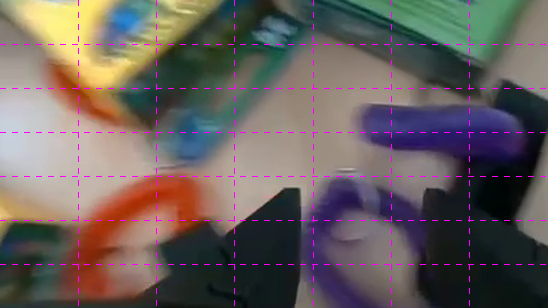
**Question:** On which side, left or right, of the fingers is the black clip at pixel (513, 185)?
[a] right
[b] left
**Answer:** [a]

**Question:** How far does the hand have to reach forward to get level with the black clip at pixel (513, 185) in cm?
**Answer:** 1.0 cm

